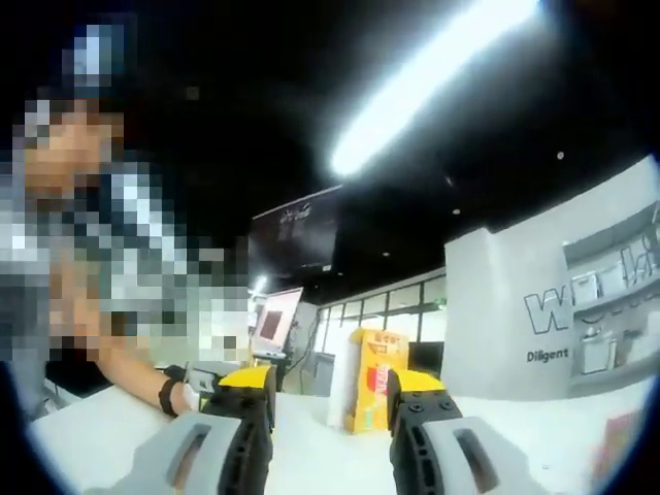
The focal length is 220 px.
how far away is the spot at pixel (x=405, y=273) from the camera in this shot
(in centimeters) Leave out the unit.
412.1
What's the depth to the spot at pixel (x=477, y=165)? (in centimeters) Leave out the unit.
175.3
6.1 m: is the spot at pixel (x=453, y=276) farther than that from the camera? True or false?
false
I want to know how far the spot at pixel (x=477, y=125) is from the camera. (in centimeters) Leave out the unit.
136.4
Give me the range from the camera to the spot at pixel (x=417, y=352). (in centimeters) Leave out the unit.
338.6
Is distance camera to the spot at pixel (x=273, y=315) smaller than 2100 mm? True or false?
true
